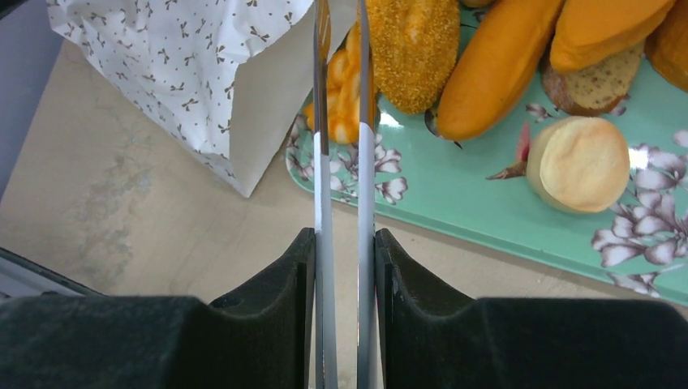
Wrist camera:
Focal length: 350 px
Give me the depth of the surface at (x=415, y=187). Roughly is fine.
It's 14 inches away.
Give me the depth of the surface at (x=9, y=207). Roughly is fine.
It's 20 inches away.
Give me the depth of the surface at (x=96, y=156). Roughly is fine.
It's 19 inches away.
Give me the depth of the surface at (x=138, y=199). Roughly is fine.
It's 17 inches away.
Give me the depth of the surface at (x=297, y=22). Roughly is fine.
It's 13 inches away.
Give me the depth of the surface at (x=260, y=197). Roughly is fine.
It's 16 inches away.
